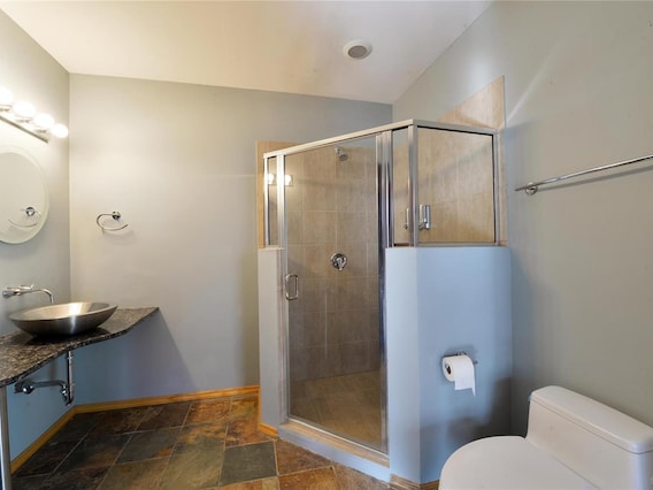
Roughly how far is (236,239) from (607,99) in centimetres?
228

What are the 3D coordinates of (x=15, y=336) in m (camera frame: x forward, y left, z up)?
(1.51, 1.72, -0.50)

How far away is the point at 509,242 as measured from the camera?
4.88 feet

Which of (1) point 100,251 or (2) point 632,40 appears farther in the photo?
(1) point 100,251

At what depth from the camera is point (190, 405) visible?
216 centimetres

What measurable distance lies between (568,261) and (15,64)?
3.10 metres

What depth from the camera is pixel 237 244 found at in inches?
90.6

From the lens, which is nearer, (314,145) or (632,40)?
(632,40)

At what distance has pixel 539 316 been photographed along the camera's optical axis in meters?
1.34

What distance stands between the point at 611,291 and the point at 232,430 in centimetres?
220

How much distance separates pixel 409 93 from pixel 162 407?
3248 millimetres

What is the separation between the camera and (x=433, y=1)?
4.91ft

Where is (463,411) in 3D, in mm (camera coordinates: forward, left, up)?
(1400, -702, -847)

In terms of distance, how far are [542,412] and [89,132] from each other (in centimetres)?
322

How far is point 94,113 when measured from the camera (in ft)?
6.82

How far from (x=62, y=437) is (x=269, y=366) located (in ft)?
4.71

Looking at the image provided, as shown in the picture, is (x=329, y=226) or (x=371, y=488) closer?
(x=371, y=488)

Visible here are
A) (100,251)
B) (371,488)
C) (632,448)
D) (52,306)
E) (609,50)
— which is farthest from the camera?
(100,251)

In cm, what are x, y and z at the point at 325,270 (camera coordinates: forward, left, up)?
(227, 0, -21)

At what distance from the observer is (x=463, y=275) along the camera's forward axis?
140cm

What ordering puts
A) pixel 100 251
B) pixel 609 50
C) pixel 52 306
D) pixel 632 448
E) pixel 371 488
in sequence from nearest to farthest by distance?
pixel 632 448, pixel 609 50, pixel 371 488, pixel 52 306, pixel 100 251

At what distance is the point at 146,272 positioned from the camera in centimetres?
216

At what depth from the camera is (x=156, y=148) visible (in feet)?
7.12
